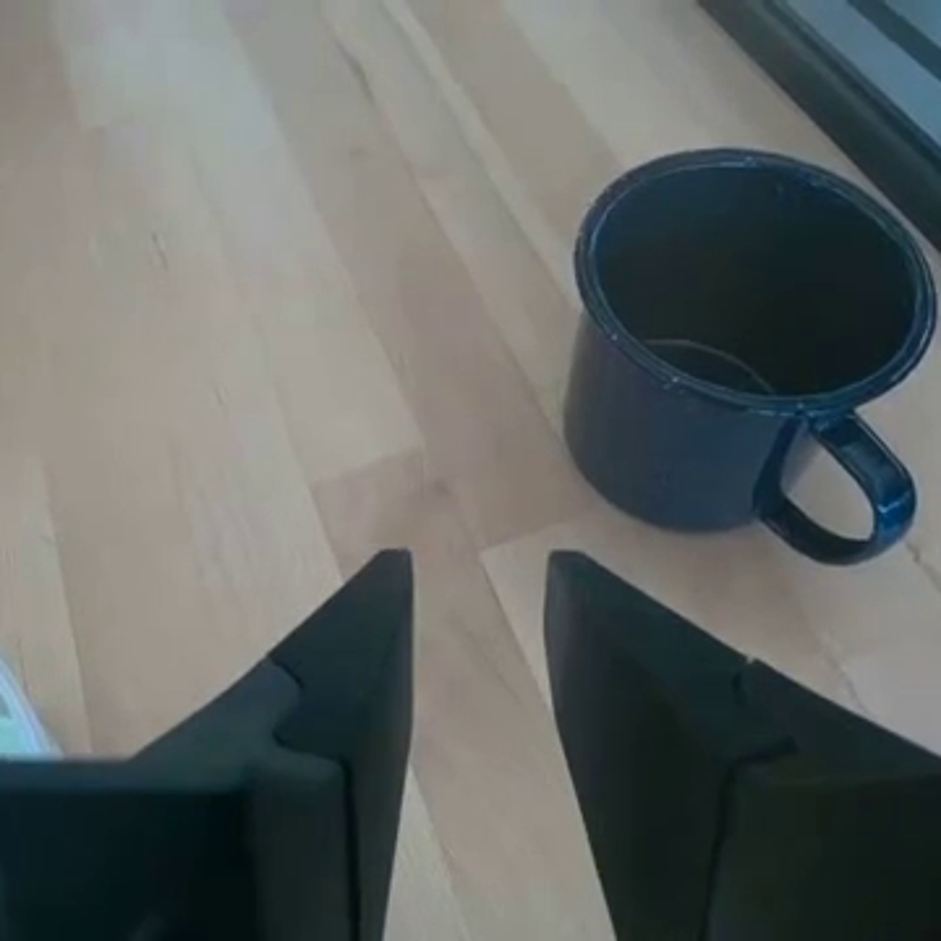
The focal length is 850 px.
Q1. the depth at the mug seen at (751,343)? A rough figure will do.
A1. 32 centimetres.

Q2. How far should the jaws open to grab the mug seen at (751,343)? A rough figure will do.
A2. Just about 9 centimetres.

